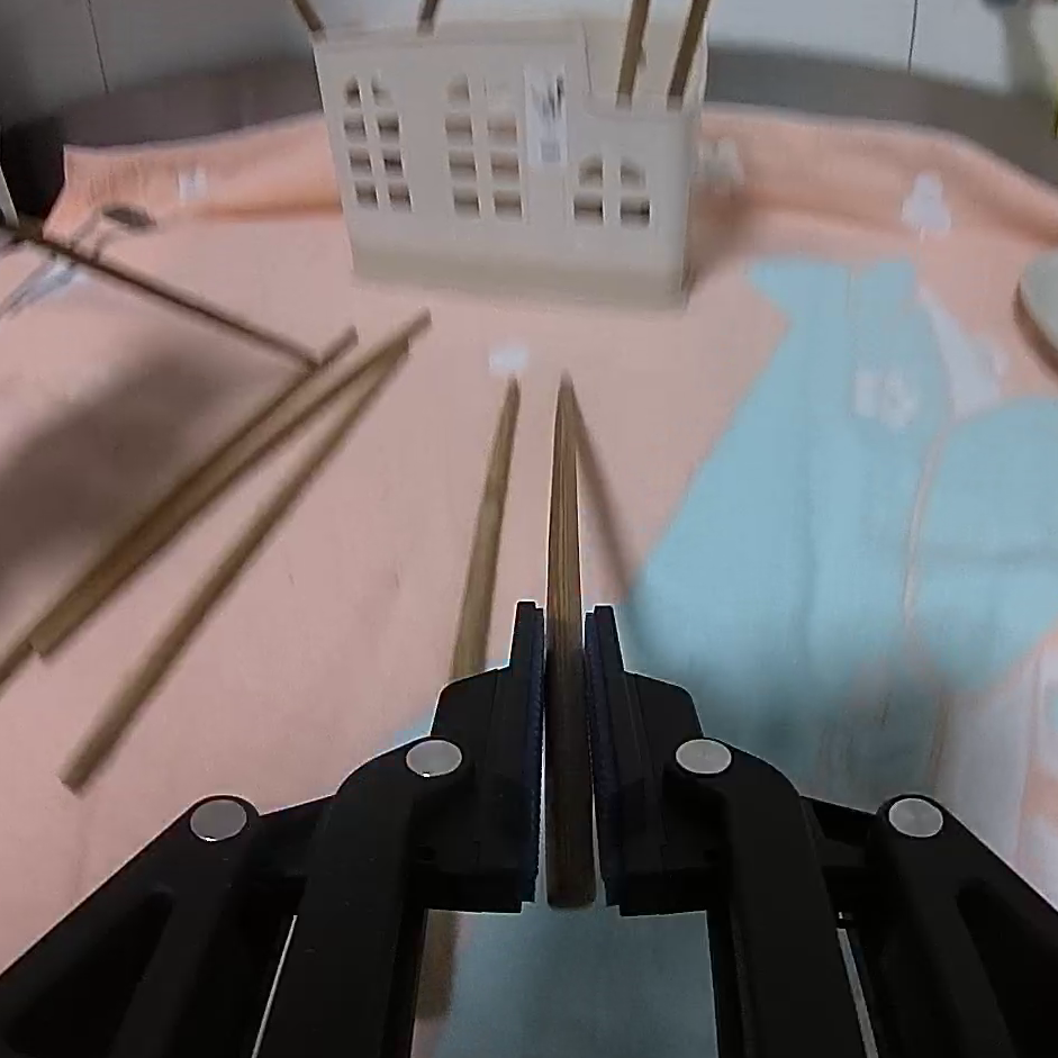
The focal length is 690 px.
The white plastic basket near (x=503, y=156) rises five inches from the table.
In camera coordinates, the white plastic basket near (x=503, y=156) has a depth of twelve inches.
